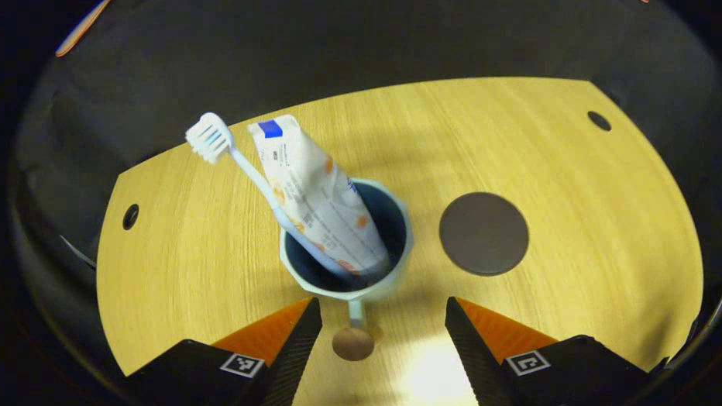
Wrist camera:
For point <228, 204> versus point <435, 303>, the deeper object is point <228, 204>.
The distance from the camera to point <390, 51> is 10.7 inches.
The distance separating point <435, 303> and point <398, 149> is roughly 8.7 inches.
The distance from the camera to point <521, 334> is 3.2 inches.
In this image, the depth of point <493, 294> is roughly 8.6 inches.
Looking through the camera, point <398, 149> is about 12.7 inches away.
